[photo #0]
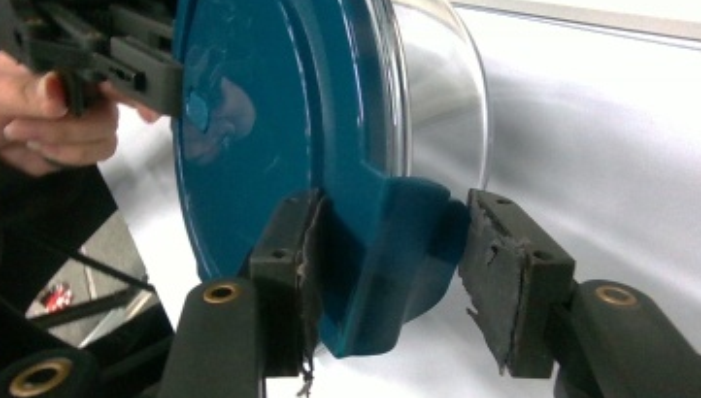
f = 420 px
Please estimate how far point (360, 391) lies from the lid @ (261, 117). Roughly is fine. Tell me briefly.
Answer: roughly 11 centimeters
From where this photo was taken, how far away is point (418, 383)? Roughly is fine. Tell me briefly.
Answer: Somewhere near 16 centimeters.
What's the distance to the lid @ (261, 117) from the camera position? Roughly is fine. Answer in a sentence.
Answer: Its depth is about 15 centimeters.
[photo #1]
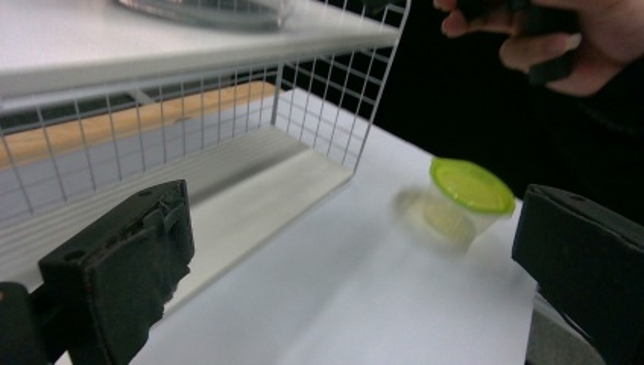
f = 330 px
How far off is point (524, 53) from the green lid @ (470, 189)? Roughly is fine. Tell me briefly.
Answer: 21 centimeters or so.
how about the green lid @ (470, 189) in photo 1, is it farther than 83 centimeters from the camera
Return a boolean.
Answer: False
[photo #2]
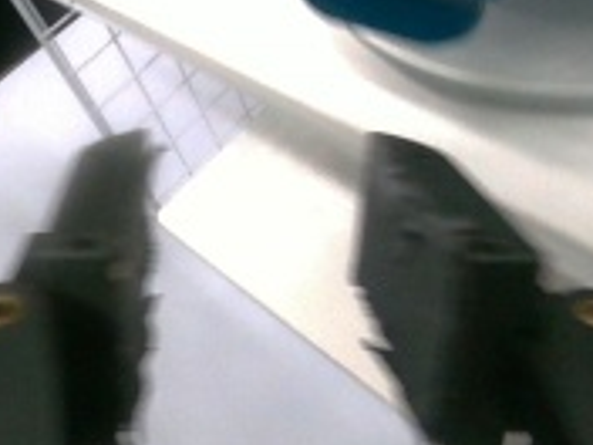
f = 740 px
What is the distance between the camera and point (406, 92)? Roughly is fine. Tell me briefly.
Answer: Depth: 17 centimeters.
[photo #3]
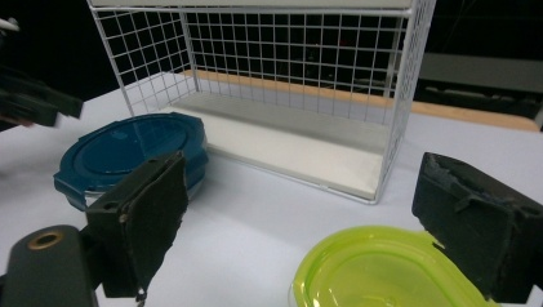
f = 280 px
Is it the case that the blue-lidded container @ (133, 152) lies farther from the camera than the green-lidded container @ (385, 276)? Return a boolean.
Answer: True
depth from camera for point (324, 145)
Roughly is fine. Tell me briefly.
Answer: 38 centimeters.
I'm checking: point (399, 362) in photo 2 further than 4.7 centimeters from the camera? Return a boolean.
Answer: True
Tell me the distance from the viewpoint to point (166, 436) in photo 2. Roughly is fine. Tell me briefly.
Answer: Depth: 35 centimeters.
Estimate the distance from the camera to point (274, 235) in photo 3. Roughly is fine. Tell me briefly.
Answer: 27 centimeters from the camera.
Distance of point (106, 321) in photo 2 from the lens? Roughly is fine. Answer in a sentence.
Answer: The depth is 7 centimeters.
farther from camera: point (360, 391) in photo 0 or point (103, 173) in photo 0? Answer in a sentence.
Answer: That's point (103, 173) in photo 0.
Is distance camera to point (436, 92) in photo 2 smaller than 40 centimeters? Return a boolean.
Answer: True
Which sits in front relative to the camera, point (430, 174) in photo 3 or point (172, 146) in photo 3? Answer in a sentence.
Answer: Point (430, 174) in photo 3 is the nearer one.
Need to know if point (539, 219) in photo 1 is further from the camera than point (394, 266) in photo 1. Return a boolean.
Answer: False
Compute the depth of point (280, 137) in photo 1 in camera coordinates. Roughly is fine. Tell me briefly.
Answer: Looks like 48 centimeters.
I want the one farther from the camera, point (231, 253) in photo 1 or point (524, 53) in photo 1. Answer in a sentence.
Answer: That's point (231, 253) in photo 1.
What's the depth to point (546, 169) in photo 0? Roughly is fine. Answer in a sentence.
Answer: The camera is 17 centimeters from point (546, 169) in photo 0.
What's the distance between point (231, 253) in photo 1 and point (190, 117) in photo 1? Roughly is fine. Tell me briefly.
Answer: Roughly 27 centimeters in a straight line.
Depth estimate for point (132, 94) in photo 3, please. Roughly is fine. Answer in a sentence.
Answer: The camera is 62 centimeters from point (132, 94) in photo 3.
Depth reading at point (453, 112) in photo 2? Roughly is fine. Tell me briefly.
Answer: Maybe 16 centimeters.
